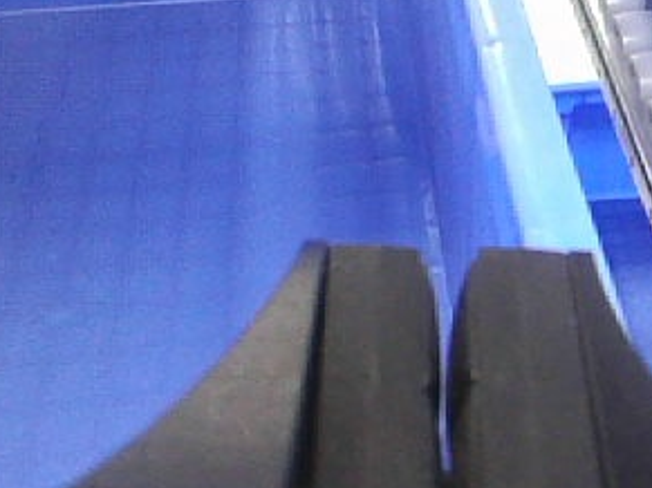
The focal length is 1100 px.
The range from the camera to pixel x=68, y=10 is 56.4 cm.
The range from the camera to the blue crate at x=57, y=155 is 49.4 cm.
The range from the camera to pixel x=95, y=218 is 46.6 cm.
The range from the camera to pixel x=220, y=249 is 44.8 cm.
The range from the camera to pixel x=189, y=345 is 41.5 cm.
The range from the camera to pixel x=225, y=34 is 54.4 cm.
